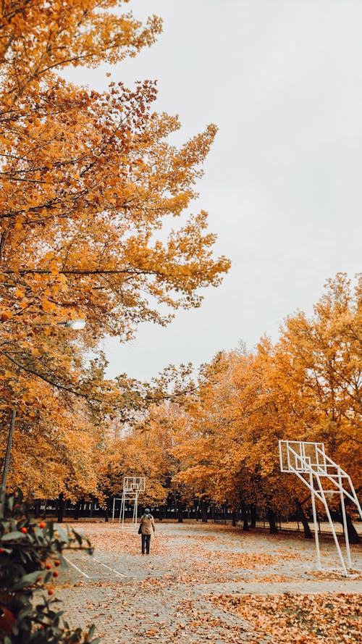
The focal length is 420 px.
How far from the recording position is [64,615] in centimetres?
653

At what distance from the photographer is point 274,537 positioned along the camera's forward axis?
2414 cm

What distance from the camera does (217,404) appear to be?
29.1 m

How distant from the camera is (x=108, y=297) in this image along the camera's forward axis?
22.3 ft

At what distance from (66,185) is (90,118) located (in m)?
1.05

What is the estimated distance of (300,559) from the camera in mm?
14539

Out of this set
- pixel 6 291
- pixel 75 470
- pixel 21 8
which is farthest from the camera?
pixel 75 470

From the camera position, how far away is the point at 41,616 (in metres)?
1.77

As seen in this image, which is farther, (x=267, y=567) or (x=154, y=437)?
(x=154, y=437)

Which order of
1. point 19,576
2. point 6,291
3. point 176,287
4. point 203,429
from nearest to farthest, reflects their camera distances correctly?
point 19,576 → point 176,287 → point 6,291 → point 203,429

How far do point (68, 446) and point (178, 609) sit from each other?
4.38 m

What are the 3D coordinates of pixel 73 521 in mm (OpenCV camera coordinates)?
(-9790, 18130, 37844)

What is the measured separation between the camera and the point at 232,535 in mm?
24781

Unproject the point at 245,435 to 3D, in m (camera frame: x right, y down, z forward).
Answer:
(3.85, 6.71, 24.67)

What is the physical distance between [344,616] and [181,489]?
111ft

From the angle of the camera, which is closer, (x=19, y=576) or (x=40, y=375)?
(x=19, y=576)

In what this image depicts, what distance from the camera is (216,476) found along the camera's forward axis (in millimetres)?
25391

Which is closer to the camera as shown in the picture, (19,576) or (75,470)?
(19,576)

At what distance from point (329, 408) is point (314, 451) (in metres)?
3.56

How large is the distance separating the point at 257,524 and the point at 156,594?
37849mm

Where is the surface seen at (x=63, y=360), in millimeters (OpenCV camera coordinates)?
(-1688, 550, 5961)

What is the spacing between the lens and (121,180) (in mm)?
5688

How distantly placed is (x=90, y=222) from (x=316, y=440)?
58.8 ft
